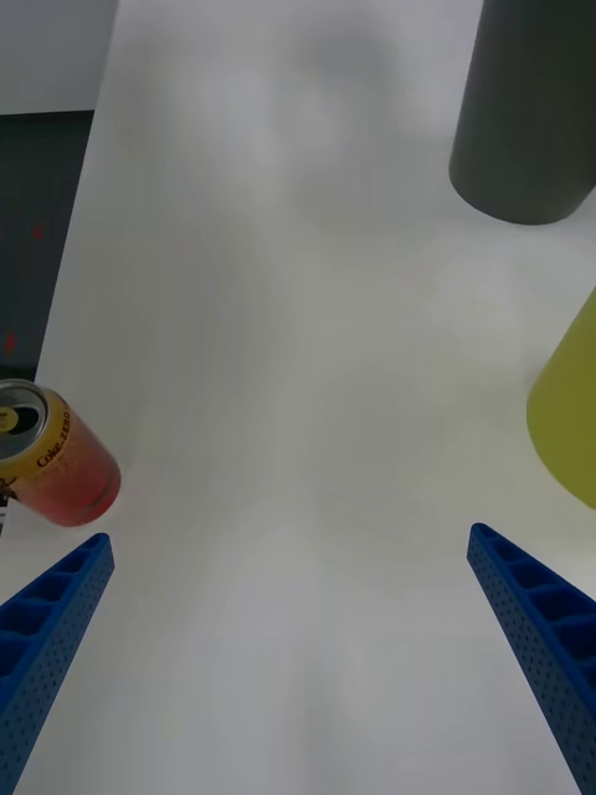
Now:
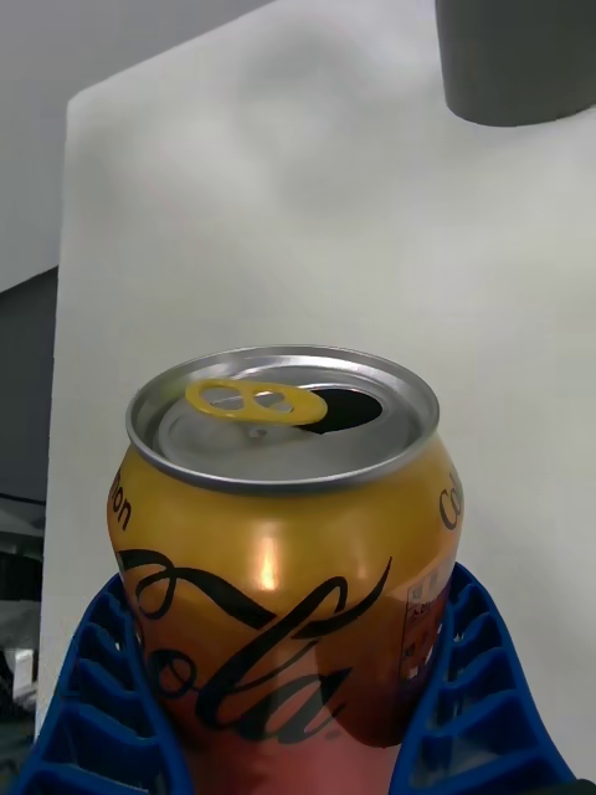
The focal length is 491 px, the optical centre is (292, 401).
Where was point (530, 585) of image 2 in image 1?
[348, 549]
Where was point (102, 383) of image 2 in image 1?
[96, 303]
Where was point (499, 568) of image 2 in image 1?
[334, 533]
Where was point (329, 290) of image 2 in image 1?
[298, 294]
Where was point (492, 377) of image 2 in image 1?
[383, 407]
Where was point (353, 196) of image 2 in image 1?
[345, 217]
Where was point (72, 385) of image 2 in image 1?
[70, 295]
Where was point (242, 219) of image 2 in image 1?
[251, 198]
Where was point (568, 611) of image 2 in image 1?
[363, 570]
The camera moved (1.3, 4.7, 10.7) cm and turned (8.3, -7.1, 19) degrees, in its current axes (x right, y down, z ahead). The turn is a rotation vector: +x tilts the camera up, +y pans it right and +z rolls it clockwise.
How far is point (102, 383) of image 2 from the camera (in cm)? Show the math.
Same point in image 1: (96, 303)
Lens distortion: small
Without the rotation = (96, 303) rotated by (-8.3, 7.1, -19) degrees = (156, 432)
Shift in x = 156 - 102 = 54 px
Pixels from centre = 156 - 292 = -136 px
Depth = (focal length · move right - pixels from centre · move ahead) / shift = (491 · 1.3 - (-136) · 10.7) / 54 = (638.3 - (-1455.2)) / 54 = 2093.5 / 54 = 38.8 cm
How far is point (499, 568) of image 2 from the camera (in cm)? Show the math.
Same point in image 1: (334, 533)
Lens distortion: small
Without the rotation = (334, 533) rotated by (-8.3, 7.1, -19) degrees = (455, 583)
Shift in x = 455 - 499 = -44 px
Pixels from centre = 455 - 292 = 163 px
Depth = (focal length · move right - pixels from centre · move ahead) / shift = (491 · 1.3 - 163 · 10.7) / (-44) = (638.3 - 1744.1) / (-44) = -1105.8 / (-44) = 25.1 cm
